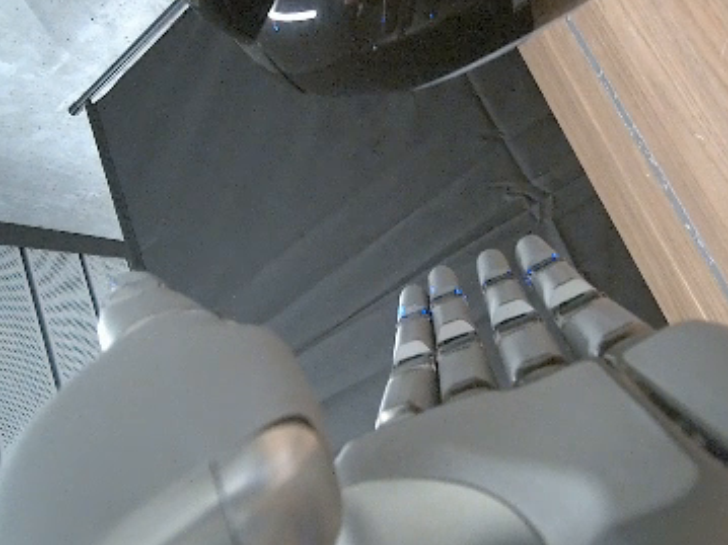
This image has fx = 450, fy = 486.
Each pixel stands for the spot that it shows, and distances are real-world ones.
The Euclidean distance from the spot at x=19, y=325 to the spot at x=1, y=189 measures thirty-eight centimetres.
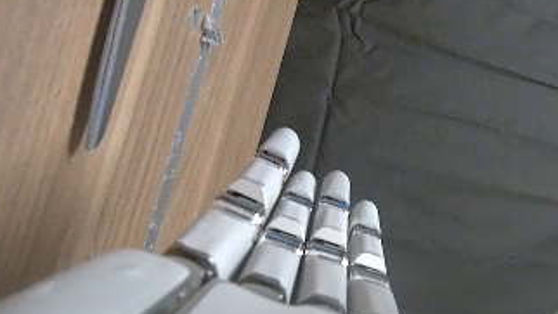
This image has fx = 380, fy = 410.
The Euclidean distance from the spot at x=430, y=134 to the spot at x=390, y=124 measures six centimetres.
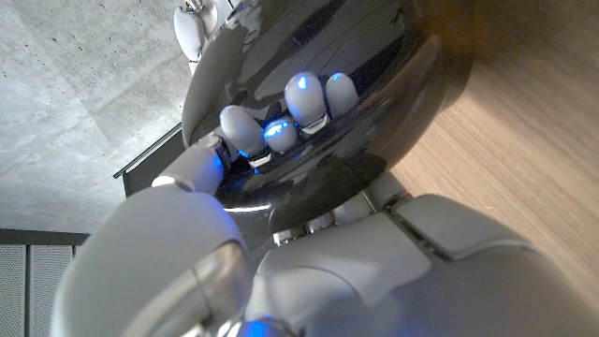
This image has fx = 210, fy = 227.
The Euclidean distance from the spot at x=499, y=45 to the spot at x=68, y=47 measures one hundred six centimetres.
